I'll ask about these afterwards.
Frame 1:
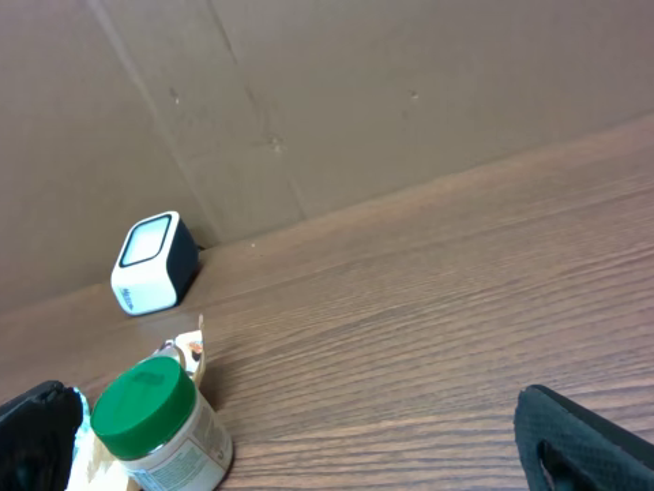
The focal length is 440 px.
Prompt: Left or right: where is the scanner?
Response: Left

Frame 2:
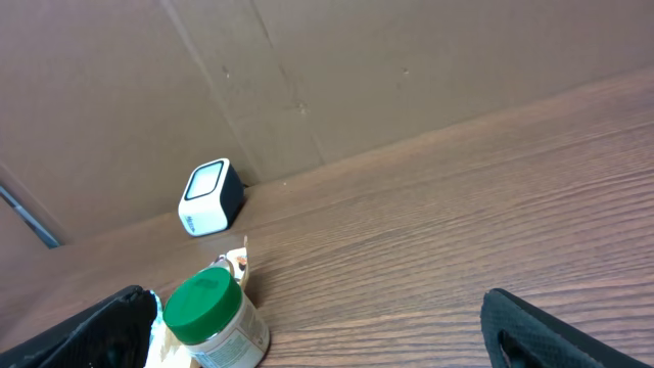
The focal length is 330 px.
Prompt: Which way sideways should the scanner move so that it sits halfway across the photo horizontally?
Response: Right

